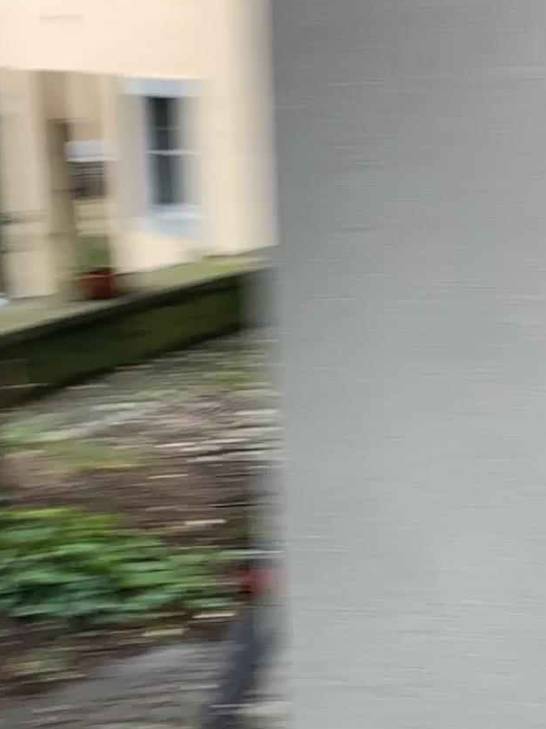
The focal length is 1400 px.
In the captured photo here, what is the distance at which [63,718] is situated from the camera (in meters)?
3.60

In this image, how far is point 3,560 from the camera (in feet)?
15.0

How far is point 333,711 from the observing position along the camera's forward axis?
1.85 metres

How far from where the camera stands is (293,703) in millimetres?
1874

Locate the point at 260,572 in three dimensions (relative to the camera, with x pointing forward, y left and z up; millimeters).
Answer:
(1848, 16, -272)

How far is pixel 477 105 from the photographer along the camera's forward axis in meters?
1.54

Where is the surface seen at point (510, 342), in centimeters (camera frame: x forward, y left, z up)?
(159, -27, 3)

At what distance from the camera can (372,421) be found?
1.71 meters

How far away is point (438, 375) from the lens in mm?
1650

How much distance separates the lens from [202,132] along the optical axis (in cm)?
172

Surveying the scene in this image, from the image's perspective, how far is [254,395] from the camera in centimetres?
180
